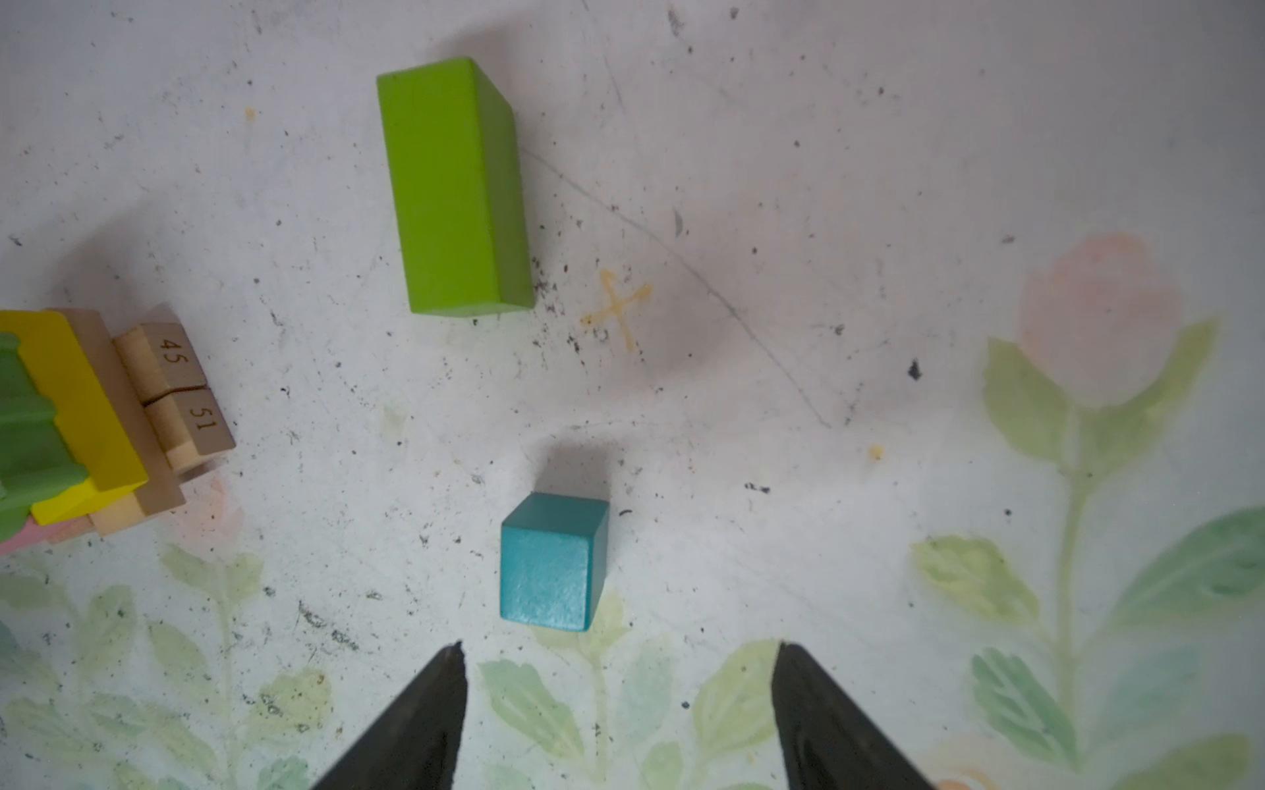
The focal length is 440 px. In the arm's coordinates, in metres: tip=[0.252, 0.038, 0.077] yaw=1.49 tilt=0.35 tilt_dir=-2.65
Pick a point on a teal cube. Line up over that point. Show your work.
Teal cube: pixel (555, 528)
Spot straight below the gripper: (651, 531)
Gap right in the image ≈ -0.027 m
Gap up in the image ≈ 0.011 m
Image right, in the arm's axes = (cos(yaw), sin(yaw)) = (cos(1.49), sin(1.49)) = (0.081, 0.997)
Image up, in the arm's axes = (-sin(yaw), cos(yaw)) = (-0.997, 0.081)
Move = gap right × image right + gap up × image up = -0.027 × (0.081, 0.997) + 0.011 × (-0.997, 0.081) = (-0.013, -0.026) m
Target = tip + move = (0.252, 0.038) + (-0.013, -0.026) = (0.239, 0.012) m
Distance to move = √((-0.013)² + (-0.026)²) = 0.029 m
Lined up to begin with (within 0.02 m)? 0.029 ≥ 0.02, so no
